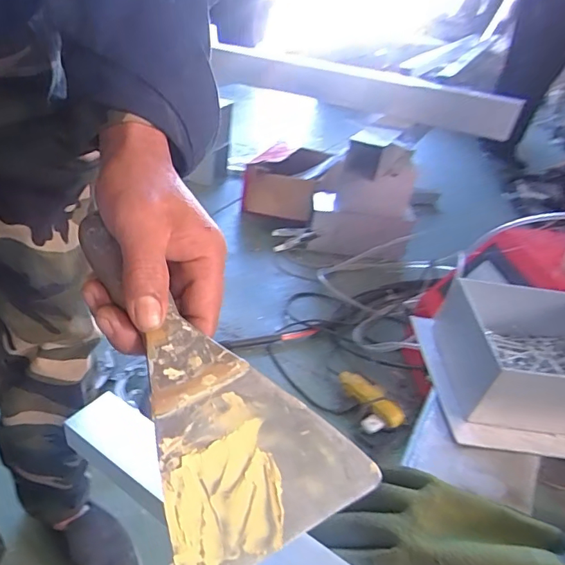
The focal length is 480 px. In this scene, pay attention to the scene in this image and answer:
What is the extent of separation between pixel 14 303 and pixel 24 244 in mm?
71

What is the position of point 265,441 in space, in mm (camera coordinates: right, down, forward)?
(-9, 85, 245)

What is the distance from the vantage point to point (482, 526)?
332mm

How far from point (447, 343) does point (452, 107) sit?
64.77 inches

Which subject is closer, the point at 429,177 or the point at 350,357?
the point at 350,357

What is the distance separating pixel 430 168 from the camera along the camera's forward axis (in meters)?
2.274

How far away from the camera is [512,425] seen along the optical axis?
487mm

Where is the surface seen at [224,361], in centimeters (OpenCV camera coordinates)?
(-3.3, 4.5, 26.1)

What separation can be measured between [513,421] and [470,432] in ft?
0.151

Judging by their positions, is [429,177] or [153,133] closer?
[153,133]

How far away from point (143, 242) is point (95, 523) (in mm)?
618

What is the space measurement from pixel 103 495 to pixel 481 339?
2.067 feet

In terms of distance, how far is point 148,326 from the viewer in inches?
9.90

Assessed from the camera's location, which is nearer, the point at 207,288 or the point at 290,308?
the point at 207,288

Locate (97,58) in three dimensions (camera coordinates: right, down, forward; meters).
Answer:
(-0.111, -0.130, 0.295)

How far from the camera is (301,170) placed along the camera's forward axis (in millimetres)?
1822

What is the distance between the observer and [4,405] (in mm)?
552

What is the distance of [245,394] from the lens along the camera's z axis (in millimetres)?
256

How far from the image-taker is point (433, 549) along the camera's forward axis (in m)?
0.309

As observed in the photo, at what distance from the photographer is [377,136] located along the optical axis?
1.454 metres

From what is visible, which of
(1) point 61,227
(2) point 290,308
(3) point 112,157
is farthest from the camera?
(2) point 290,308

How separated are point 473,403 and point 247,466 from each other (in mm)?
312

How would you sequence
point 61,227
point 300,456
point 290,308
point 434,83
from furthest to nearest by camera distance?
1. point 434,83
2. point 290,308
3. point 61,227
4. point 300,456
